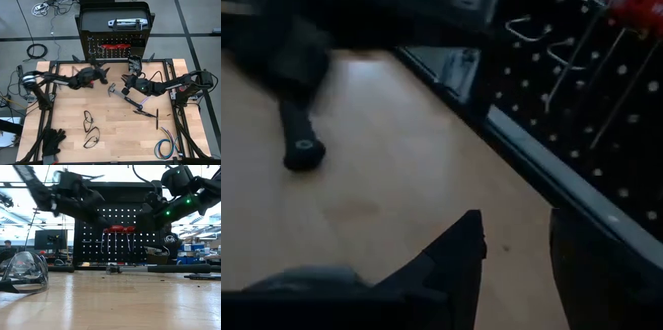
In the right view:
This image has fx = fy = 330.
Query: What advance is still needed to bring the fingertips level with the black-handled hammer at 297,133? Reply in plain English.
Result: In the gripper's forward direction, the gap from the tips to the black-handled hammer at 297,133 measures 202 mm.
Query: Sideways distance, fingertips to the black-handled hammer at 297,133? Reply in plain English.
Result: I need to move sideways to line up with the black-handled hammer at 297,133, and the move is 184 mm left.
